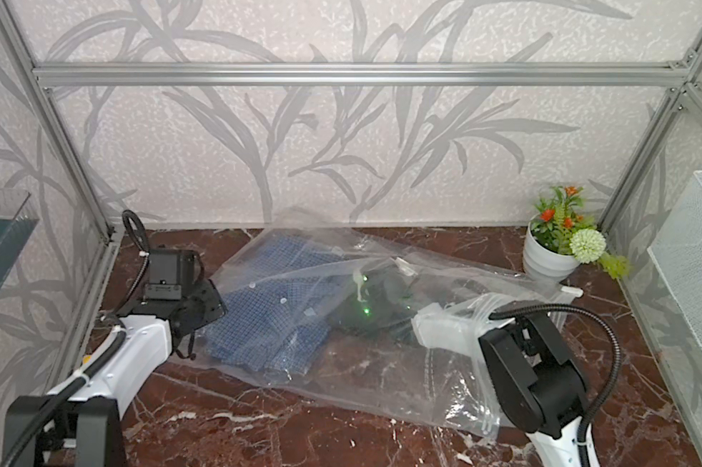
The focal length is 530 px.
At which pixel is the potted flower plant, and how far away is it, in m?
(559, 239), 1.031 m
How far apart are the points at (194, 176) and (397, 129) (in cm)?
45.3
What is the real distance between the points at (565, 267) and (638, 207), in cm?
25.4
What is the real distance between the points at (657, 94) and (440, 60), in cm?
43.3
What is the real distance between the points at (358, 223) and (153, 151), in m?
0.487
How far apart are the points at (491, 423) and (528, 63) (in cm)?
66.4
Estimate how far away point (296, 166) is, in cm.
114.4
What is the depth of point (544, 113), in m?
1.052
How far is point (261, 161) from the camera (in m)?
1.136
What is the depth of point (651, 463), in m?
0.884
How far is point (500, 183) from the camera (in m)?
1.189
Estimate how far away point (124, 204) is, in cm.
121.5
